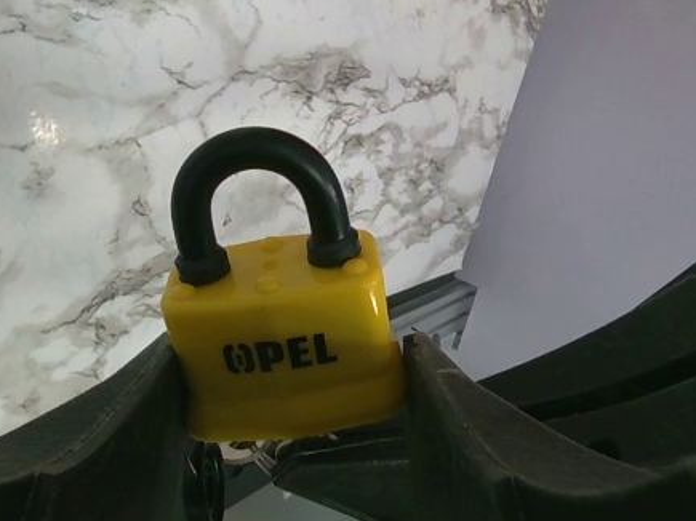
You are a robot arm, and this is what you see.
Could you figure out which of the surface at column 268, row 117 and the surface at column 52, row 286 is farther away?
The surface at column 268, row 117
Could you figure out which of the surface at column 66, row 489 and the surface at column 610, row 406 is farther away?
The surface at column 610, row 406
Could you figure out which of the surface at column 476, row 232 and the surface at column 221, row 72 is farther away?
The surface at column 476, row 232
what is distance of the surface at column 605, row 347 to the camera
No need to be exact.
7 inches
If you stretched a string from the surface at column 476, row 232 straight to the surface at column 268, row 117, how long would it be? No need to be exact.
18 inches
